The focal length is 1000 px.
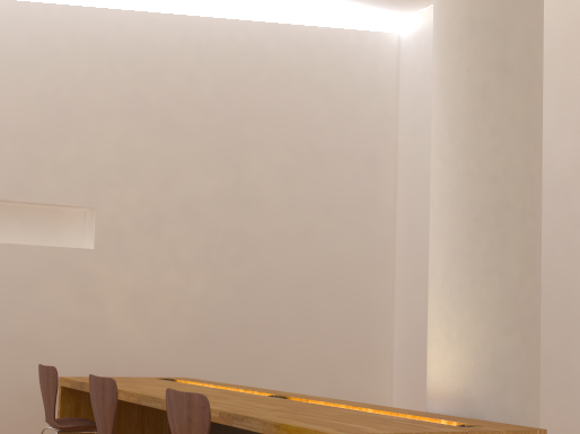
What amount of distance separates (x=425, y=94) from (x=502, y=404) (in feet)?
12.5

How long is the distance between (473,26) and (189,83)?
3.18m

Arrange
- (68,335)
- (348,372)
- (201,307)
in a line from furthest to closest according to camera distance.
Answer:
1. (348,372)
2. (201,307)
3. (68,335)

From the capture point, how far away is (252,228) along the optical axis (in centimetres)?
677

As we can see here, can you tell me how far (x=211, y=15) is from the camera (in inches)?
272

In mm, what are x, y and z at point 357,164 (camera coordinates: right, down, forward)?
(481, -378, 7189)

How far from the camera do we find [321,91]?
7106 millimetres

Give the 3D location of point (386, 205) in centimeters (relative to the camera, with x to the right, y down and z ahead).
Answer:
(70, -8, 727)

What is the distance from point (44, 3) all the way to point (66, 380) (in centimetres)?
237

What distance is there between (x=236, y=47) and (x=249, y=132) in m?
0.58

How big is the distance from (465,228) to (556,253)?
223 cm

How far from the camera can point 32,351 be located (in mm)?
6026

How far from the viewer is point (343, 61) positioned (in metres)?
7.21

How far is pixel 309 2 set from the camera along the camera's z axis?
717cm

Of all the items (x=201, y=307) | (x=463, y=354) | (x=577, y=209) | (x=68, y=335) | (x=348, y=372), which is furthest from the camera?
(x=348, y=372)

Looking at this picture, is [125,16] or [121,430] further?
[125,16]

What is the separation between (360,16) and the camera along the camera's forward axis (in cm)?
744

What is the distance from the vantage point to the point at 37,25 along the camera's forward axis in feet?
20.4

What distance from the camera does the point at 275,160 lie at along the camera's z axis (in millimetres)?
6895

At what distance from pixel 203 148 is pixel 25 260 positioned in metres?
1.39

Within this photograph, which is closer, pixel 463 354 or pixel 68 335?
pixel 463 354

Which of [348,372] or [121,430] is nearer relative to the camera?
[121,430]

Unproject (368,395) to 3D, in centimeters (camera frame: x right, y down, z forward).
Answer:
(56, 127, 706)
